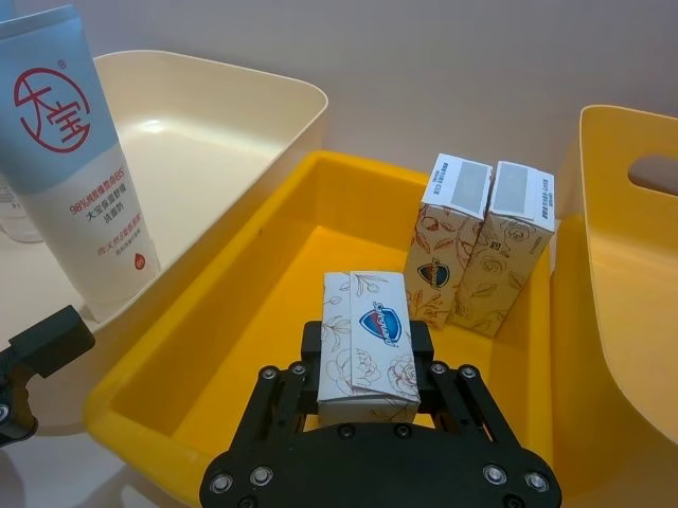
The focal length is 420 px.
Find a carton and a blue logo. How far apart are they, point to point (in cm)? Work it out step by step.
Carton: at (452, 205), depth ≈ 22.7 cm
Blue logo: at (379, 322), depth ≈ 15.9 cm
Offset across the image ≈ 7.0 cm
Depth offset = 22.7 - 15.9 = 6.8 cm
Total distance = sqrt(offset across the image^2 + depth offset^2) = sqrt(7.0^2 + 6.8^2) = 9.8 cm
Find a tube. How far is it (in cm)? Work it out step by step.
Pixel: (61, 159)
Edge pixels: (11, 185), (119, 149)
Apparent size = sqrt((119 - 11)^2 + (185 - 149)^2) = 114 px
True size ≈ 5.7 cm
Distance = focal length * true size / apparent size = 420 * 5.7 / 114 = 21.0 cm
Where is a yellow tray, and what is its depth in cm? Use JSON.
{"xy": [165, 410], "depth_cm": 20.5}
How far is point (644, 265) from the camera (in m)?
0.36
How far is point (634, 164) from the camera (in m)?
0.35
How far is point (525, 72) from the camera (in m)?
0.34
